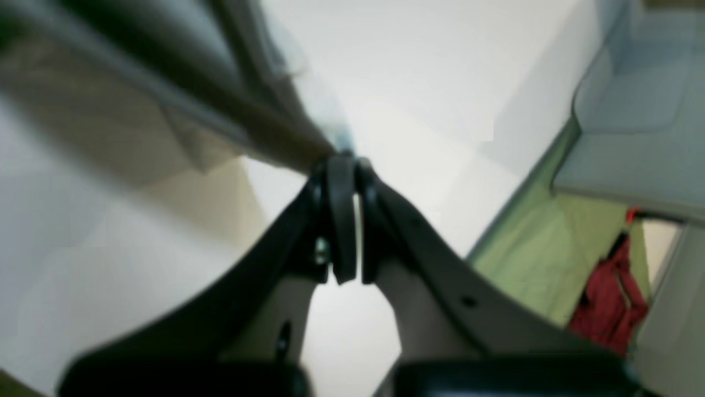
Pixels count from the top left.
Seen from the camera, which is farther off, point 230,291 or point 87,330? Answer in JSON.
Answer: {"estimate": "point 87,330"}
I want to know how far point 531,177 is from the camera. Give it in cm. Answer in JSON.
Answer: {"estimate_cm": 41.0}
From where the camera is, is the green floor at 540,248 the more distant one compared to the table at 429,83? Answer in JSON.
Answer: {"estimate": true}
Next, the distance between the table at 429,83 and the green floor at 540,248. Give it in cm. Answer in JSON.
Answer: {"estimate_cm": 33.1}
